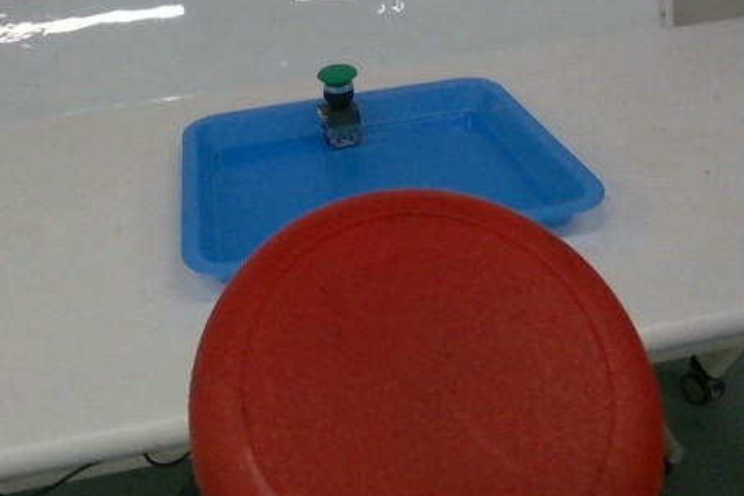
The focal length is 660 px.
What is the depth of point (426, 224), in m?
0.08
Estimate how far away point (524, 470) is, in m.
0.07
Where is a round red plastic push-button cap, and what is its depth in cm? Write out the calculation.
Position in the image: (426, 393)
Opposite edges: (192, 386), (656, 386)
Size in the image = 656 − 192 = 464 px
Physical size ≈ 5.1 cm
Distance = focal length × physical size / size in the image = 660 × 5.1 / 464 = 7.3 cm
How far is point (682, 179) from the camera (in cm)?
56.7
